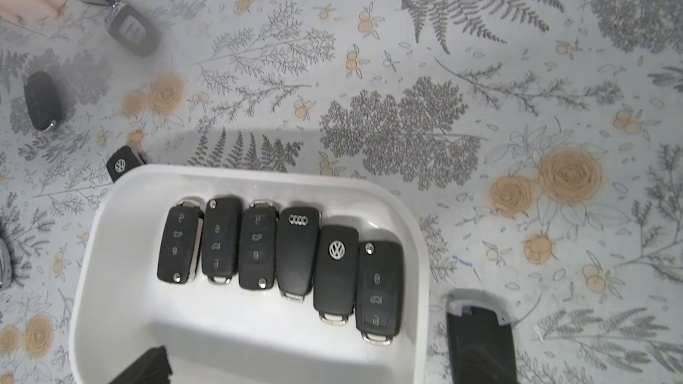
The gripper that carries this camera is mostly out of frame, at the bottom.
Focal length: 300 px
Compared with the jaws, is the silver-trimmed car key at x=184, y=224 on the left or the right?
A) right B) left
Answer:
B
Is the slim dark key at x=381, y=254 left or right of the robot hand?
A) left B) right
Answer:
B
How far forward, along the gripper's axis, is the silver-trimmed car key at x=184, y=224 from the tips of the jaws?
A) 86 mm B) 44 mm C) 166 mm D) 321 mm
Answer:
C
how far ahead along the gripper direction is the slim dark key at x=381, y=254
A) 254 mm B) 118 mm C) 81 mm D) 173 mm
Answer:
B
